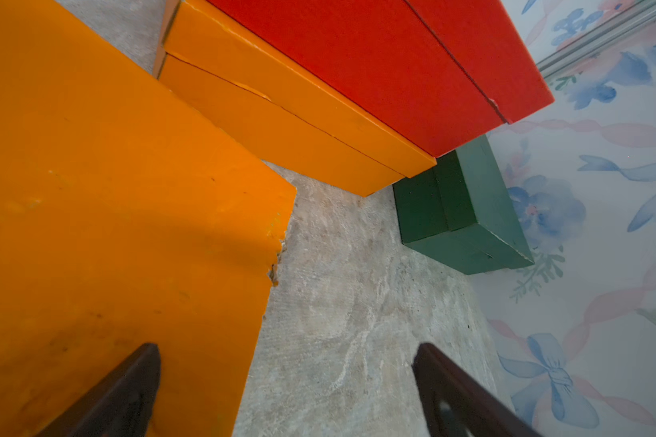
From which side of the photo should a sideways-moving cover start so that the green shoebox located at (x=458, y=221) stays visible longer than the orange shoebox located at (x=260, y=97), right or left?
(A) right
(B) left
(B) left
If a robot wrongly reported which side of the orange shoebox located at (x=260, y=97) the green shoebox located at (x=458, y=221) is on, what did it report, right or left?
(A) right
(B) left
(B) left
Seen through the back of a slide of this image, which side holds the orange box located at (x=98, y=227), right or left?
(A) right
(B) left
(A) right
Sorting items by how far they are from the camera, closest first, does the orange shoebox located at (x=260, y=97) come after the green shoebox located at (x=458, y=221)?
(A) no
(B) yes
(A) no
